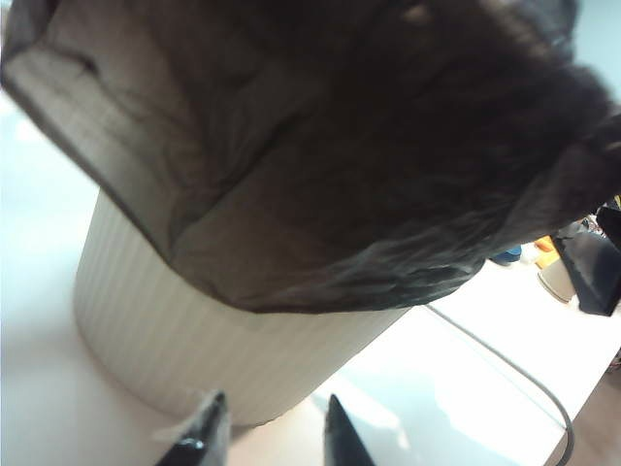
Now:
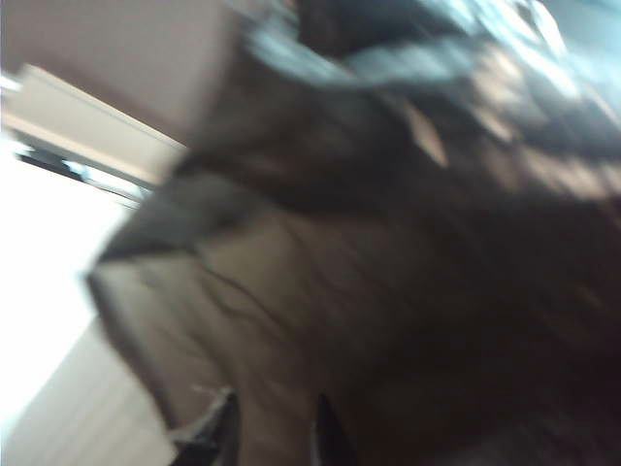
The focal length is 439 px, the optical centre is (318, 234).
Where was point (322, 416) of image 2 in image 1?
on the gripper
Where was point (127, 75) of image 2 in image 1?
out of view
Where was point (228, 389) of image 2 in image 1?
on the gripper
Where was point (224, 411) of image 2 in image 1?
on the gripper
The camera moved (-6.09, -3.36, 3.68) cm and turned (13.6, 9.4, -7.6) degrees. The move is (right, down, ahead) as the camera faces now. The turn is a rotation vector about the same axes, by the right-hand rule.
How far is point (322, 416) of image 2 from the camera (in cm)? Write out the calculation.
Match in image 1: it moves with the camera, so can't triangulate
Estimated depth ≈ 8.7 cm
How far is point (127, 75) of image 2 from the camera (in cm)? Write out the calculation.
Match in image 1: out of view, so can't triangulate
Estimated depth ≈ 53.7 cm
